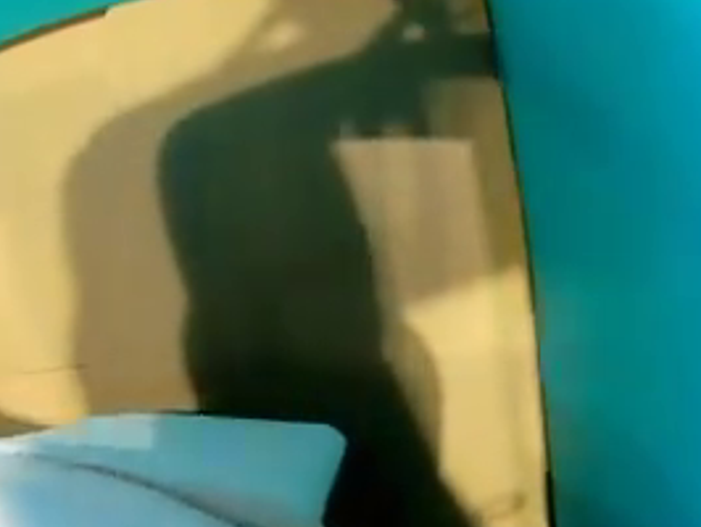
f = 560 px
Work out how far the surface at column 201, row 367 is from the camera's viewpoint. Tell me briefly.

It's roughly 166mm from the lens.

Estimate how far from the lens the surface at column 467, row 25 is. Tell me briefly.

193mm from the camera.

Where along the depth axis is the surface at column 317, row 193, counting from the camera? Tell me briefly.

177mm, roughly.

Say the depth of the surface at column 19, row 372. Tell me briefly.

It's about 167mm away.

